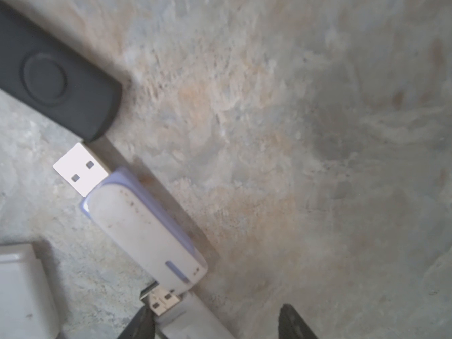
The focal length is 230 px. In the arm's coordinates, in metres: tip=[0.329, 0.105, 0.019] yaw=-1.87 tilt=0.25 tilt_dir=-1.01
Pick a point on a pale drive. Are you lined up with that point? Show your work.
Pale drive: at (203, 334)
Where the gripper would land: (213, 300)
Offset right in the picture ≈ -0.006 m
Offset up in the picture ≈ -0.012 m
Picture right, in the arm's axes = (cos(yaw), sin(yaw)) = (cos(-1.87), sin(-1.87)) = (-0.295, -0.956)
Picture up, in the arm's axes = (-sin(yaw), cos(yaw)) = (0.956, -0.295)
Move = offset right · picture right + offset up · picture up = -0.006 · (-0.295, -0.956) + (-0.012) · (0.956, -0.295) = (-0.010, 0.009) m
Goal = tip + move = (0.329, 0.105) + (-0.010, 0.009) = (0.319, 0.114) m
Distance to move = √((-0.010)² + 0.009²) = 0.013 m
Lined up (within 0.02 m)? 0.013 < 0.02, so yes
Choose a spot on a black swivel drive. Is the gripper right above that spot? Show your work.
Black swivel drive: at (35, 66)
Where the gripper would land: (213, 300)
Offset right in the picture ≈ -0.052 m
Offset up in the picture ≈ 0.087 m
Picture right, in the arm's axes = (cos(yaw), sin(yaw)) = (cos(-1.87), sin(-1.87)) = (-0.295, -0.956)
Picture up, in the arm's axes = (-sin(yaw), cos(yaw)) = (0.956, -0.295)
Move = offset right · picture right + offset up · picture up = -0.052 · (-0.295, -0.956) + 0.087 · (0.956, -0.295) = (0.099, 0.024) m
Goal = tip + move = (0.329, 0.105) + (0.099, 0.024) = (0.428, 0.129) m
Distance to move = √(0.099² + 0.024²) = 0.102 m
Lined up (within 0.02 m)? 0.102 ≥ 0.02, so no
